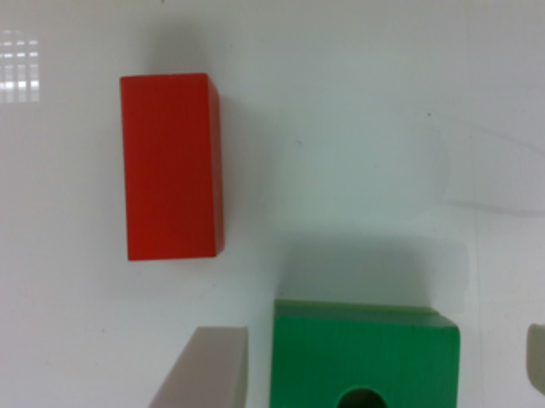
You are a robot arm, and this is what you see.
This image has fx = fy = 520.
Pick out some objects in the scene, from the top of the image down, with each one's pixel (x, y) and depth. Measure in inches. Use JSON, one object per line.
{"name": "red rectangular block", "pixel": [171, 123], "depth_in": 6.6}
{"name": "green block", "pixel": [326, 354], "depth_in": 6.7}

